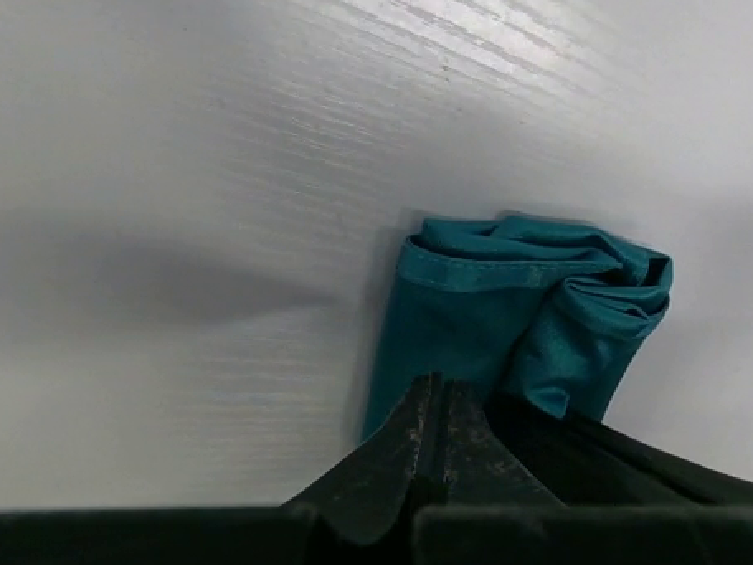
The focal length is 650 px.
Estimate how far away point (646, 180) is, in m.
0.192
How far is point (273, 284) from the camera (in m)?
0.152
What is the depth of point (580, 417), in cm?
19.1
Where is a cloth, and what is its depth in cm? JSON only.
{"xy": [535, 309], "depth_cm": 17.5}
